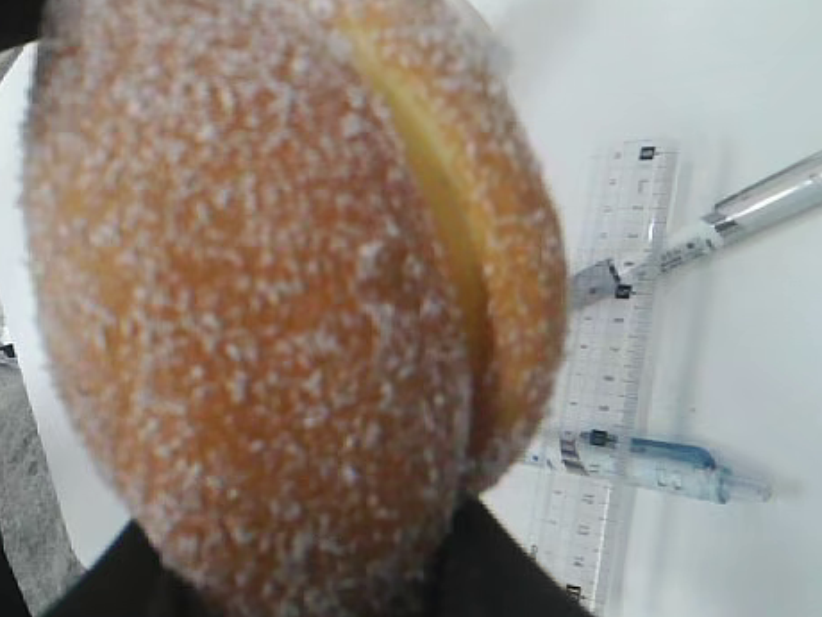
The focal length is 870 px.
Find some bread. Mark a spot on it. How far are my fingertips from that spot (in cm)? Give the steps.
Where the fingertips would meet: at (304, 482), depth ≈ 12.1 cm
Bread: at (295, 233), depth ≈ 7.6 cm
Forward = object depth - fingertip depth = 7.6 - 12.1 = -4.5 cm
Right of the fingertips ≈ 0.0 cm
Down from the fingertips ≈ -3.1 cm
Total distance = √(forward² + right² + down²) = √((-4.5)² + 0.0² + (-3.1)²) = 5.5 cm
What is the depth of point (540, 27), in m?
0.363
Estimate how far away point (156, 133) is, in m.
0.078
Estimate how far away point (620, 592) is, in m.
0.278
